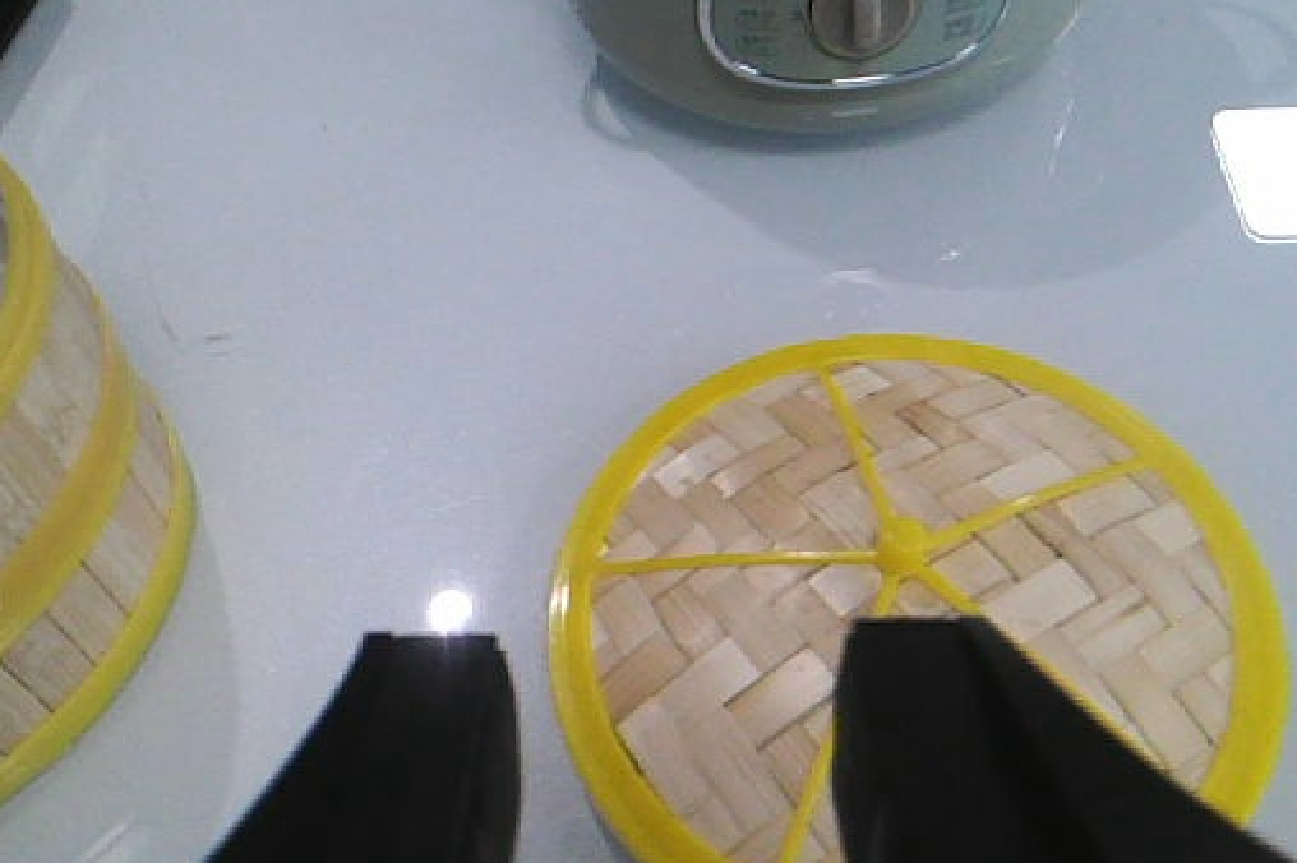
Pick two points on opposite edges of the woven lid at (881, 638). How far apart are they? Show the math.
Physical size ≈ 21.8 cm
Edges: (580, 770), (1214, 493)
Apparent size = √((1214 − 580)² + (770 − 493)²) = 692 px
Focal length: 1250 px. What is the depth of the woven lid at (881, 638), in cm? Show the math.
Distance from the camera = focal length × physical size ÷ apparent size = 1250 × 21.8 ÷ 692 = 39.4 cm
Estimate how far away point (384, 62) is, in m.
0.622
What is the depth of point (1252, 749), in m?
0.349
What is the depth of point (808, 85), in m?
0.500
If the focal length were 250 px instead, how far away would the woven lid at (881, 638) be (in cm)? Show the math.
Distance from the camera = focal length × physical size ÷ apparent size = 250 × 21.8 ÷ 692 = 7.9 cm
